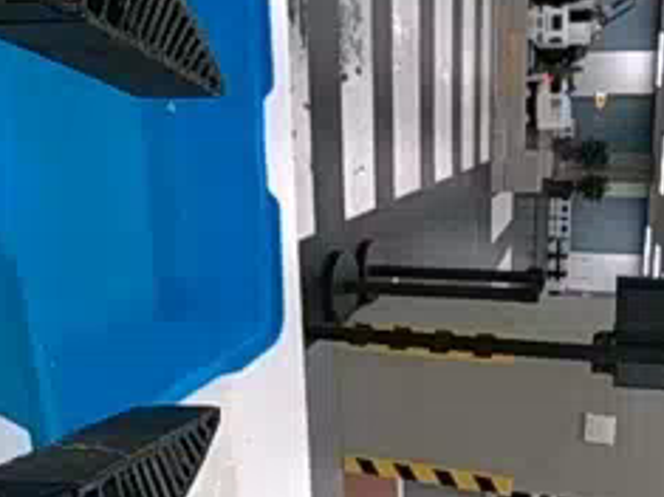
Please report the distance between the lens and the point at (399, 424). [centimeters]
276.4
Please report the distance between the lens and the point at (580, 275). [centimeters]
1174.7
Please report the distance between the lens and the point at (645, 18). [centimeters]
1027.5
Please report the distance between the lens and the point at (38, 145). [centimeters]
39.8
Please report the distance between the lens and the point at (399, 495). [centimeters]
379.0
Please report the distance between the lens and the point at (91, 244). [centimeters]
43.9
